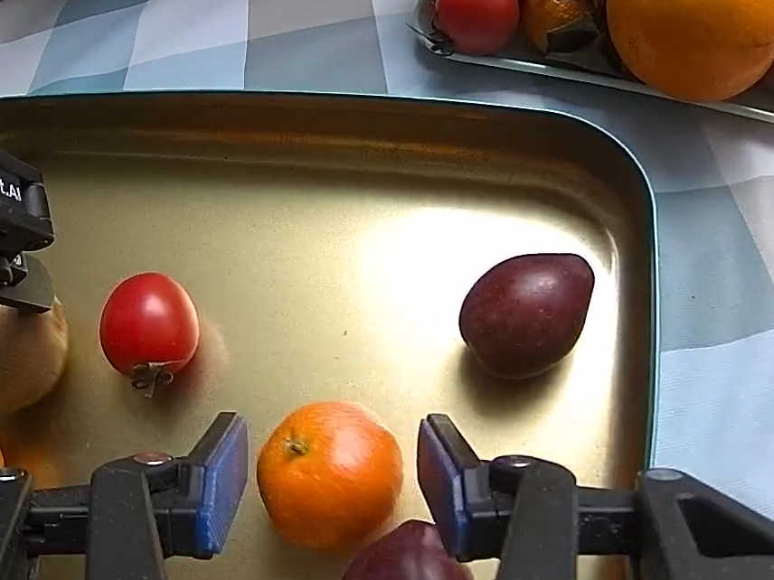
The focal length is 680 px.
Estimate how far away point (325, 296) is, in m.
0.218
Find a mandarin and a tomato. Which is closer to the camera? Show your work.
Mandarin: at (330, 478), depth ≈ 16.2 cm
Tomato: at (148, 326), depth ≈ 19.5 cm
Depths: 16.2 < 19.5
Closer: mandarin
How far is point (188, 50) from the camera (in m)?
0.301
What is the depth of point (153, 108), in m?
0.248
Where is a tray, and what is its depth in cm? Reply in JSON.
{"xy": [325, 108], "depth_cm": 22.9}
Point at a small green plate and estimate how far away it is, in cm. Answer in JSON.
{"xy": [598, 68], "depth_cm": 23.2}
